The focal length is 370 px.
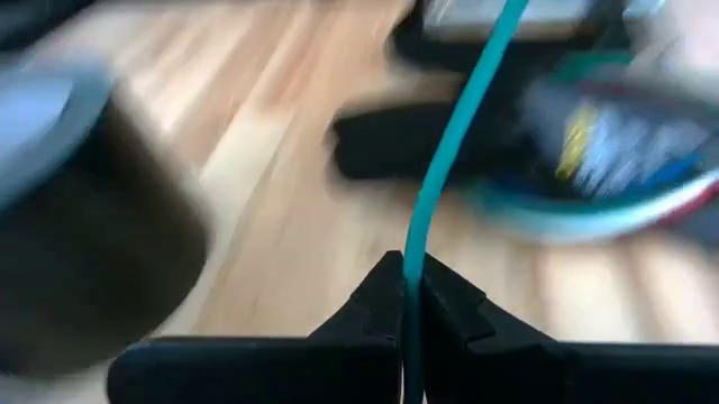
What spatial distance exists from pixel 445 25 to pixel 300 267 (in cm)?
21.3

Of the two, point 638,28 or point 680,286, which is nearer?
point 680,286

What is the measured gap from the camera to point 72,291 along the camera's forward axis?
10.9 centimetres

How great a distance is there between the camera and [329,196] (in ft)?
0.582

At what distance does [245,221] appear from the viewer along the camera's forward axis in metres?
0.174

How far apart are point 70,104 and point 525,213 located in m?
0.163

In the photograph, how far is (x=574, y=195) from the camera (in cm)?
14.0

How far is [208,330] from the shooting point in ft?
0.457

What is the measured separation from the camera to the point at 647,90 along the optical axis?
161 millimetres

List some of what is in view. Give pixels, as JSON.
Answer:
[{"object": "teal cord", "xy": [455, 128]}]

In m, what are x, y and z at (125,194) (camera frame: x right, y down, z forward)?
(-0.078, -0.004, 0.118)

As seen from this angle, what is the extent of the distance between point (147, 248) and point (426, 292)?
103 mm

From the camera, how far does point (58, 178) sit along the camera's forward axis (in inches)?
3.82

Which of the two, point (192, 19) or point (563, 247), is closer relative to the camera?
point (563, 247)

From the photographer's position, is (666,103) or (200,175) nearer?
(666,103)

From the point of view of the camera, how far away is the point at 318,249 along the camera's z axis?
0.518 ft

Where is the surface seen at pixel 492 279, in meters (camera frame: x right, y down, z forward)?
(0.049, 0.028, 0.138)

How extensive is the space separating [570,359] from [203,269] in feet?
0.505
